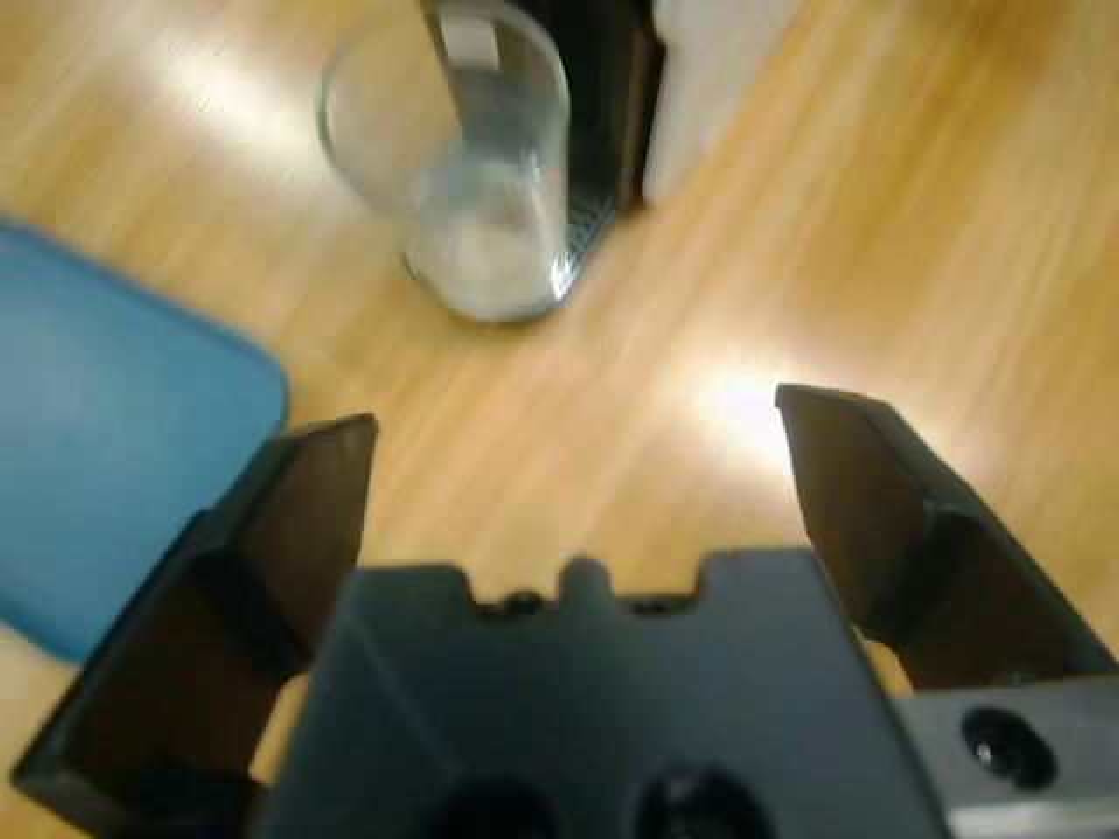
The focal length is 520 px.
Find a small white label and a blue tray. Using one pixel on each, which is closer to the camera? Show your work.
Small white label: at (467, 39), depth ≈ 15.6 cm
Blue tray: at (137, 406), depth ≈ 24.6 cm
Depths: 15.6 < 24.6
Closer: small white label
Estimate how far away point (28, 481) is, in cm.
24.2
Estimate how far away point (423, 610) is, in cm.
5.5
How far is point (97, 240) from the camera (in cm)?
26.0
